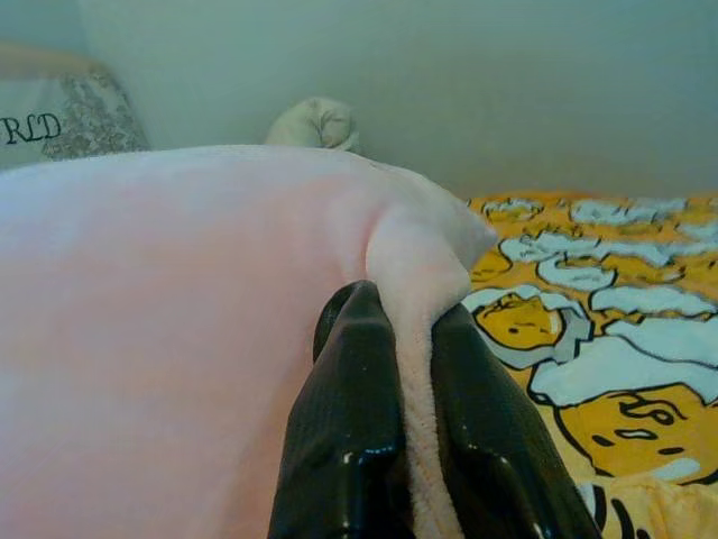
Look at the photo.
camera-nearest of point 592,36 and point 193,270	point 193,270
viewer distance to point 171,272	11 cm
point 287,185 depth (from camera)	13 cm
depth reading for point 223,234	12 cm
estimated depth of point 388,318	7 cm
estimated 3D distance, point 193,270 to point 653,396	42 cm
